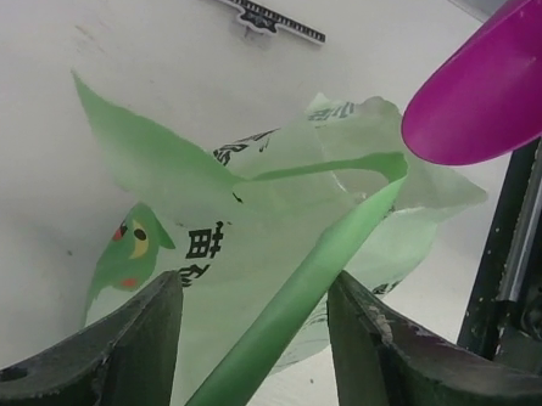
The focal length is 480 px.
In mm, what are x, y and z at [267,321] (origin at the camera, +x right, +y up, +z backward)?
(-1, -31, -123)

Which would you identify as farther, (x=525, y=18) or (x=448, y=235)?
(x=448, y=235)

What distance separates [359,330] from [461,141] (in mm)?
149

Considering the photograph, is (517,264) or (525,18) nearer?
(525,18)

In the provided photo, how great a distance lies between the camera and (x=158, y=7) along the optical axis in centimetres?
47.2

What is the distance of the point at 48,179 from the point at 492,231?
46.2 centimetres

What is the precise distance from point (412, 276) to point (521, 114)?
0.294m

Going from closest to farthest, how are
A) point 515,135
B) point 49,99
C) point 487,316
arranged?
1. point 515,135
2. point 49,99
3. point 487,316

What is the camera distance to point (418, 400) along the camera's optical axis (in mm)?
65

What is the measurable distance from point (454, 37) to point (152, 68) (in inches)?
14.29

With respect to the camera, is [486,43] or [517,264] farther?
[517,264]

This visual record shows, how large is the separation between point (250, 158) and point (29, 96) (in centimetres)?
29.1

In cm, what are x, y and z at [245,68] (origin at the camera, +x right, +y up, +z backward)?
(-2.6, 13.6, -48.4)

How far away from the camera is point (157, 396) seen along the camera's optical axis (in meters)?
0.108

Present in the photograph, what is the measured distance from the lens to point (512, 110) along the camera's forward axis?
215mm

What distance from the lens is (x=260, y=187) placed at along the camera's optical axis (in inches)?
8.10

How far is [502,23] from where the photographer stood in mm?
194

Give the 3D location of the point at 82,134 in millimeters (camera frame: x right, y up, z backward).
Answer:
(-168, 61, -420)

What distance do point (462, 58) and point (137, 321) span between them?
17.5 centimetres

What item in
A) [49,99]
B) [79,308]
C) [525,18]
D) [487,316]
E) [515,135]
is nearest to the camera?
[525,18]

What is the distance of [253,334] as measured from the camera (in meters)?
0.121

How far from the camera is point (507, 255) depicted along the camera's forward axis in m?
0.535

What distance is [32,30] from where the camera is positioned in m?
0.429
